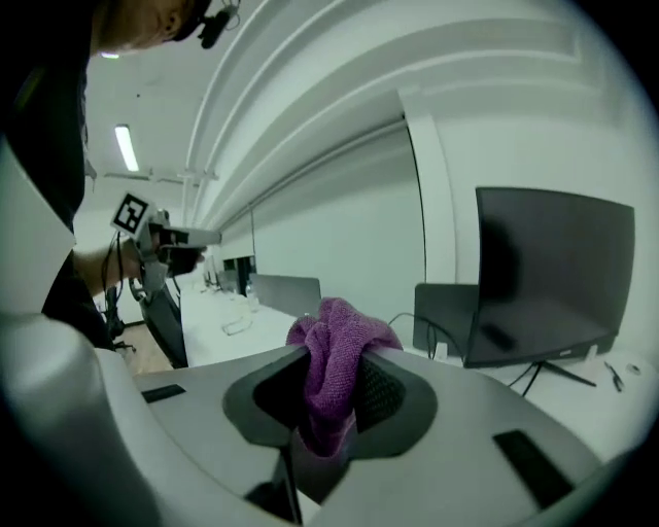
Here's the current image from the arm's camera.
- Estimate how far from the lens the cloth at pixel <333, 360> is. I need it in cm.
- Measured from the camera, the cloth at pixel <333, 360> is 8 cm away.
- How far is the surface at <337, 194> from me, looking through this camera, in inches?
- Relative to the camera, the surface at <337, 194> sits at a depth of 37 in.
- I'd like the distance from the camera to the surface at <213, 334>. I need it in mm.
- In this image, the depth of the surface at <213, 334> is roughly 668 mm.
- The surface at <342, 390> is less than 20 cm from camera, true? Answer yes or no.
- yes
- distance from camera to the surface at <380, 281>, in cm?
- The camera is separated from the surface at <380, 281> by 82 cm.
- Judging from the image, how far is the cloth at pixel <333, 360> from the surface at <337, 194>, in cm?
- A straight line from the cloth at pixel <333, 360> to the surface at <337, 194> would be 99 cm long.
